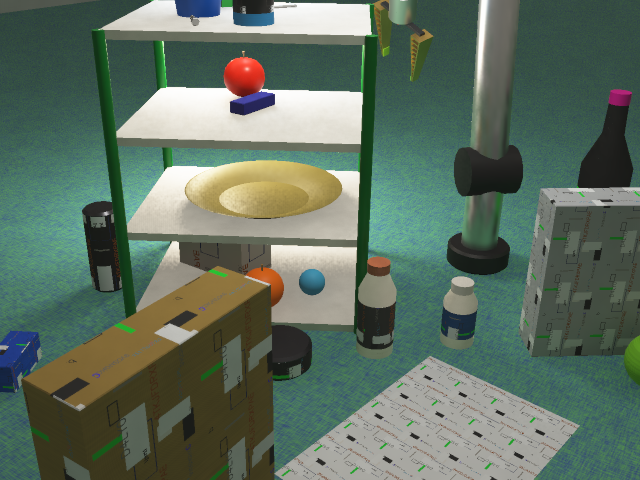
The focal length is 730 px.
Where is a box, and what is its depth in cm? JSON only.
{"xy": [18, 358], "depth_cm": 89.8}
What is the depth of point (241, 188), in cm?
111.9
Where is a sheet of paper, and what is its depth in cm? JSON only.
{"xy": [436, 433], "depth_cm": 83.7}
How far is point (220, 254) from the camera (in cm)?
112.8
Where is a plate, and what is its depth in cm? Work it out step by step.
Location: (263, 189)
Opposite edges: (184, 189), (341, 189)
Span in the image = 341 - 184 = 157 px
Actual span ≈ 23.1 cm
Distance from the camera = focal length · actual span / span in the image = 730 · 23.1 / 157 = 107.4 cm
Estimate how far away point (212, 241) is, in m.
0.978
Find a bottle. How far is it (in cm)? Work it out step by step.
Location: (376, 310)
Opposite edges: (374, 358), (378, 257)
Span in the image = √((378 - 374)² + (358 - 257)²) = 101 px
Actual span ≈ 13.9 cm
Distance from the camera = focal length · actual span / span in the image = 730 · 13.9 / 101 = 100.5 cm
